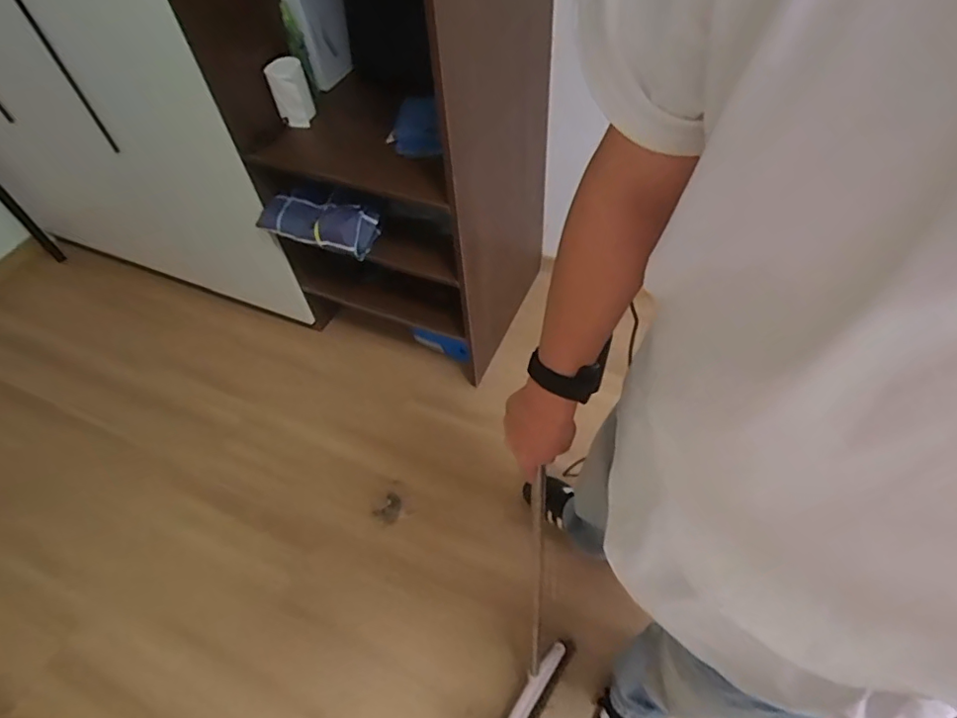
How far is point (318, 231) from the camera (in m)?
1.292
